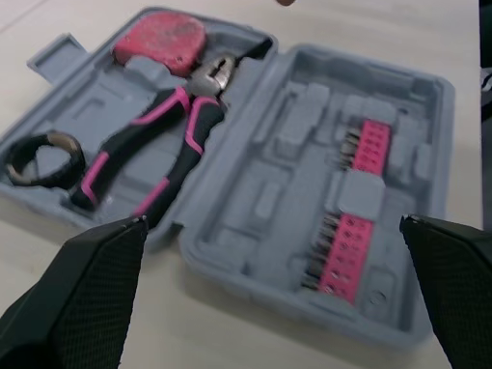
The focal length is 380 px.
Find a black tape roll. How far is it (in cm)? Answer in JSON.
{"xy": [22, 153], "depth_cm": 22.6}
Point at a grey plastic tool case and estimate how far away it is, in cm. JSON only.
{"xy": [254, 201], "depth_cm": 20.9}
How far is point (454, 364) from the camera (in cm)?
7.7
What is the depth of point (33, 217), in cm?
21.7
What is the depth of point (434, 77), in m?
0.267
